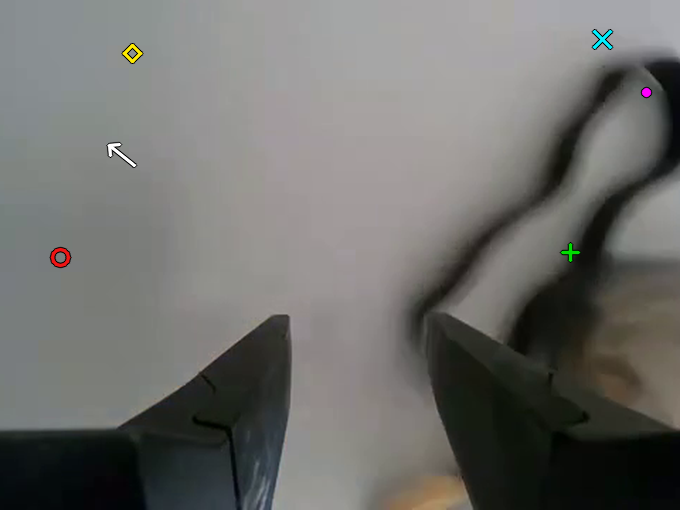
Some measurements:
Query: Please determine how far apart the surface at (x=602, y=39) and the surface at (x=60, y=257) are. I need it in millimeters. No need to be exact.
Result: 211 mm.
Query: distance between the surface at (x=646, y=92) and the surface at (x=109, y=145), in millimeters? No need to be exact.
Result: 209 mm.
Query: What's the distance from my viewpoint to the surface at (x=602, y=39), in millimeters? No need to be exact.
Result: 187 mm.
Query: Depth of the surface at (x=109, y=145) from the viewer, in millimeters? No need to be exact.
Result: 128 mm.
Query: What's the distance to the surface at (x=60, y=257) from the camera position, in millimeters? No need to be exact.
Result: 127 mm.
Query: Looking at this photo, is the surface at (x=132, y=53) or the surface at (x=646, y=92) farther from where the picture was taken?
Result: The surface at (x=646, y=92).
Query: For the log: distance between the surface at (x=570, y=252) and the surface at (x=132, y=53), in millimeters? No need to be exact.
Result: 177 mm.
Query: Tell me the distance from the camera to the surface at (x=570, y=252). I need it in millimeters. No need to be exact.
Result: 195 mm.
